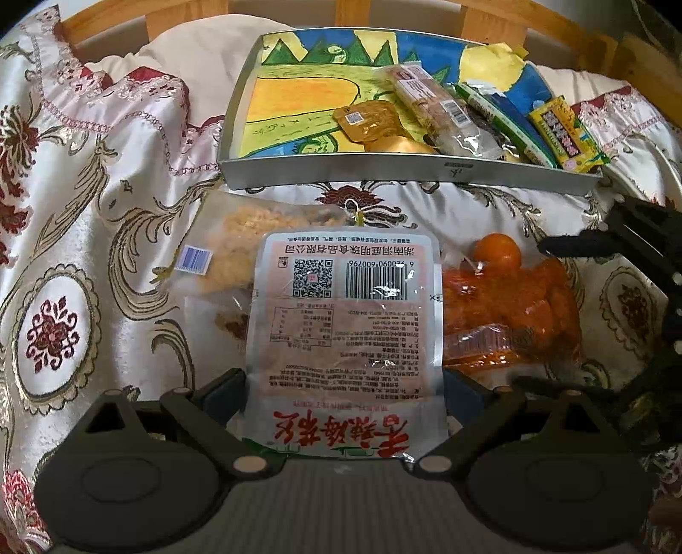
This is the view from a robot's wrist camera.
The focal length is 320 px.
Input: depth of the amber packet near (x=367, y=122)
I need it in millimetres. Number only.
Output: 252
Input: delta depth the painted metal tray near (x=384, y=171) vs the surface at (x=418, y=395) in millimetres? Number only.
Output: 90
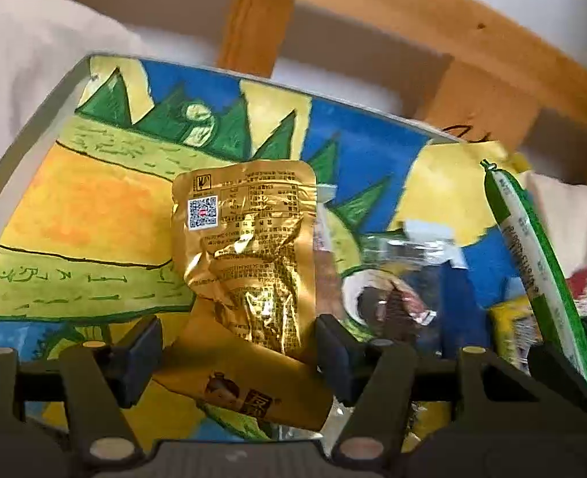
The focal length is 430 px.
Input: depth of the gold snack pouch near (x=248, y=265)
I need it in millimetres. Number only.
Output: 148
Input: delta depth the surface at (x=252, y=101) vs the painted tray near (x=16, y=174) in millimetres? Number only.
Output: 84
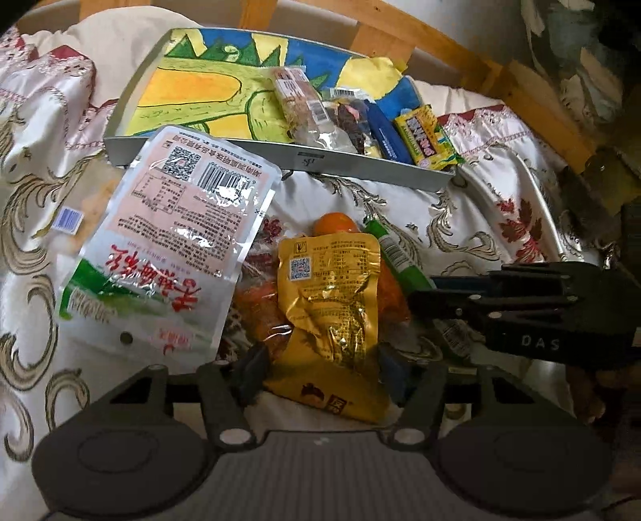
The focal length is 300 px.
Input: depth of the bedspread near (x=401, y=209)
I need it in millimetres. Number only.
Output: 280
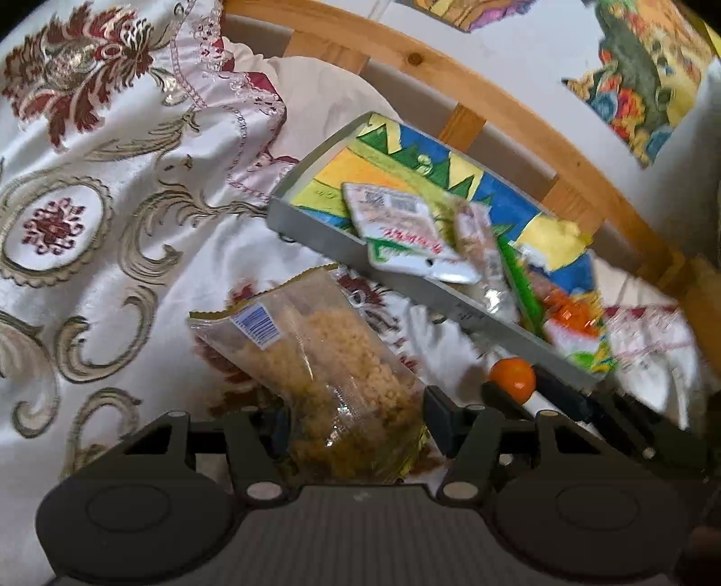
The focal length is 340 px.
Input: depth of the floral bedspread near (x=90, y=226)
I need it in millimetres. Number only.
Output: 135
